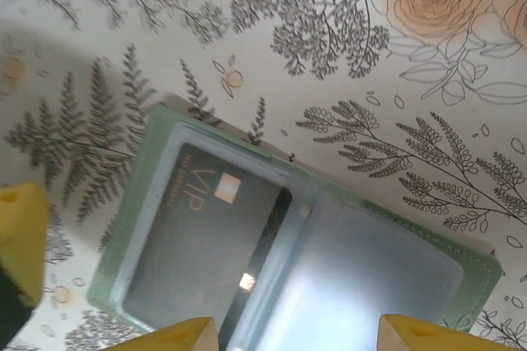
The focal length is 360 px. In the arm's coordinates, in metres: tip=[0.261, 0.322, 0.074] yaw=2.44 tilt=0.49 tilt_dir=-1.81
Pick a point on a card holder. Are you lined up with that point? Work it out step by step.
Card holder: at (382, 279)
Spot straight below the gripper: (326, 281)
Gap right in the picture ≈ 0.022 m
Gap up in the picture ≈ 0.002 m
Picture right, in the arm's axes = (cos(yaw), sin(yaw)) = (cos(2.44), sin(2.44)) = (-0.764, 0.645)
Picture up, in the arm's axes = (-sin(yaw), cos(yaw)) = (-0.645, -0.764)
Move = gap right × picture right + gap up × picture up = 0.022 × (-0.764, 0.645) + 0.002 × (-0.645, -0.764) = (-0.018, 0.013) m
Goal = tip + move = (0.261, 0.322) + (-0.018, 0.013) = (0.243, 0.335) m
Length of the move = √((-0.018)² + 0.013²) = 0.022 m
Lined up (within 0.02 m)? 0.022 ≥ 0.02, so no
